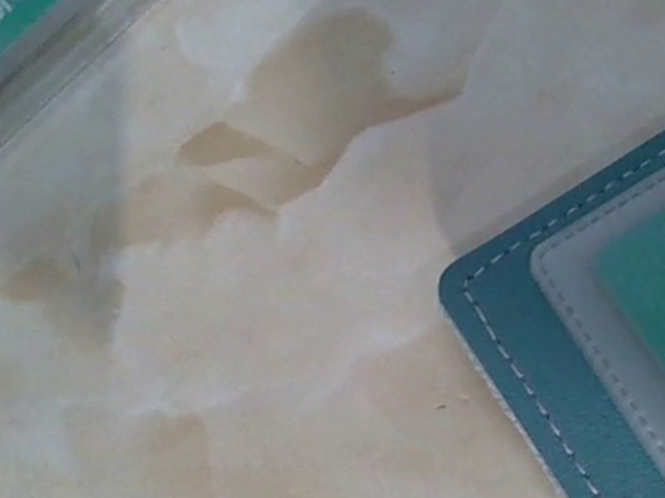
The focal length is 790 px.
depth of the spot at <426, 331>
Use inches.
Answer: 4 inches.
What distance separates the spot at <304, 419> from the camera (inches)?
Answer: 4 inches.
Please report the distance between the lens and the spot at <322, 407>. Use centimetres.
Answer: 11 centimetres.
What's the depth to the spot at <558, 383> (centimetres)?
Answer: 10 centimetres.
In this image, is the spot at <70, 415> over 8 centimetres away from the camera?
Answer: Yes.
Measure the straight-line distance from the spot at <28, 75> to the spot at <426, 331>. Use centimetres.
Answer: 8 centimetres.
